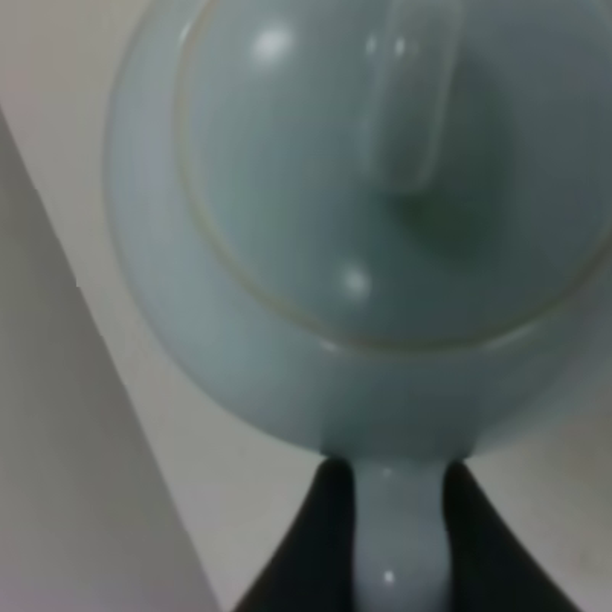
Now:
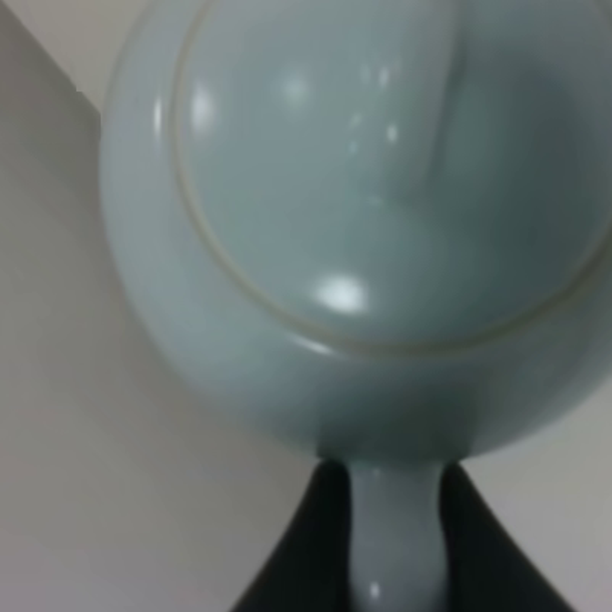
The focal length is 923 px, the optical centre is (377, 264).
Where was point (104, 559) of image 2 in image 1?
out of view
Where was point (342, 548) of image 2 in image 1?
on the gripper
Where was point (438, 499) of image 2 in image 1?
on the gripper
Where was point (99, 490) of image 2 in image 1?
out of view
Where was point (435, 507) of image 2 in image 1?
on the gripper
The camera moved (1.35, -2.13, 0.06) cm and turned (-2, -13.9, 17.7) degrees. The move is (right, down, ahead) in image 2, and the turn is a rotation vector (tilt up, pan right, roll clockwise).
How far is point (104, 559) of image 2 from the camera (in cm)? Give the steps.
Same point in image 1: out of view, so can't triangulate
Estimated depth ≈ 34.1 cm
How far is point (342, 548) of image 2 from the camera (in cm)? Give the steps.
Same point in image 1: it moves with the camera, so can't triangulate
Estimated depth ≈ 9.6 cm
